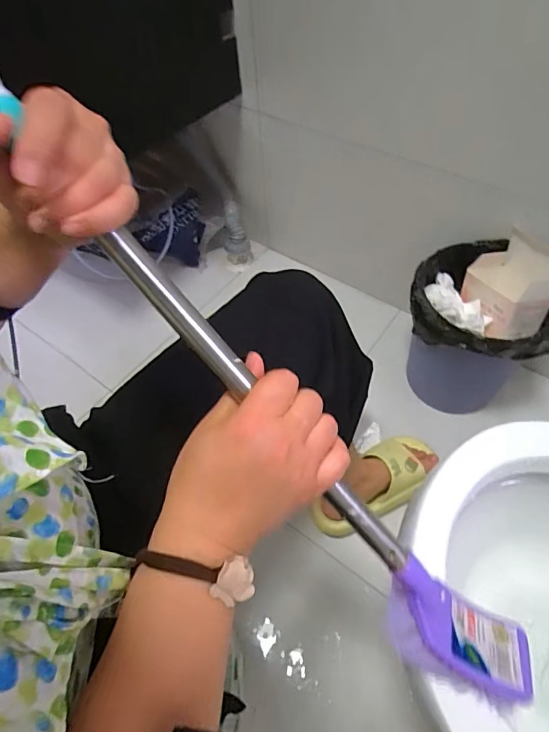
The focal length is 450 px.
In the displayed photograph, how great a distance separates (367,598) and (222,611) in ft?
1.91

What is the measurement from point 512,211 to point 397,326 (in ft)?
1.15

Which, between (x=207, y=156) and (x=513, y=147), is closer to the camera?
(x=513, y=147)

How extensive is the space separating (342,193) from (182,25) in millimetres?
450

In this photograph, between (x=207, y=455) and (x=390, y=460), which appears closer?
(x=207, y=455)

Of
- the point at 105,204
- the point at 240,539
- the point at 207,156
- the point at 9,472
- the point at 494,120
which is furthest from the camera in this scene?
the point at 207,156

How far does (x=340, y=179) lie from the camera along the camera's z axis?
0.94m

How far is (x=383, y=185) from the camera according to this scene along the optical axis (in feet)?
2.94

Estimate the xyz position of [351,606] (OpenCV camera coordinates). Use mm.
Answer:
(125, 382, 755)

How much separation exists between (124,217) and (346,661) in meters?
0.73

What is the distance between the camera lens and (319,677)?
714 mm

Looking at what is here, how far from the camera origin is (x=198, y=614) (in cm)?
24.9

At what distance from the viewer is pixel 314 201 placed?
40.67 inches

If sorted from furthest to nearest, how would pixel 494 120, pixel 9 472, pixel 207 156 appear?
pixel 207 156 > pixel 494 120 > pixel 9 472

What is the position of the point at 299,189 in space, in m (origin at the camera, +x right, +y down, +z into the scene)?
(0.061, -0.422, 1.035)

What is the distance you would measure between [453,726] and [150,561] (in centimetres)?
26.5

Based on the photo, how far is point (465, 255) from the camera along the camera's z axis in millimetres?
813

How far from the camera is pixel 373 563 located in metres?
0.78

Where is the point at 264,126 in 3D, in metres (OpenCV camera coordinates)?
(-0.022, -0.540, 0.971)

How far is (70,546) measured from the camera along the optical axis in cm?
23.9

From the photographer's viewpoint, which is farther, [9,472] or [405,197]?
[405,197]

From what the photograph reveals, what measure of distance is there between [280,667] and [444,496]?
1.535 ft

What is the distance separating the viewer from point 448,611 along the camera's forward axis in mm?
350
